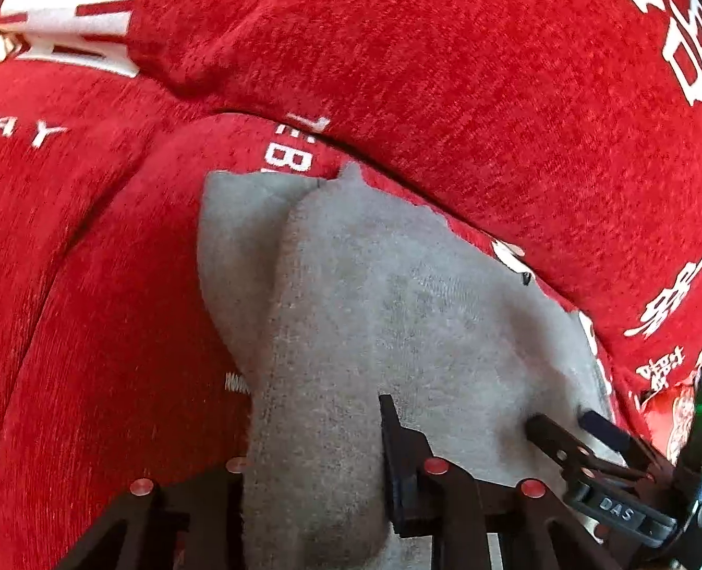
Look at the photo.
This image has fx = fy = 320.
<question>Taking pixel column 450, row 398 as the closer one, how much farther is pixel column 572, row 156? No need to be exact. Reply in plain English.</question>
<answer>The gap is 5cm.</answer>
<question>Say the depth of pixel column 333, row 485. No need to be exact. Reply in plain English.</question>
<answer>I'd say 7cm.</answer>
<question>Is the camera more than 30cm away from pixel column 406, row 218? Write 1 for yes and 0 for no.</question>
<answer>0</answer>
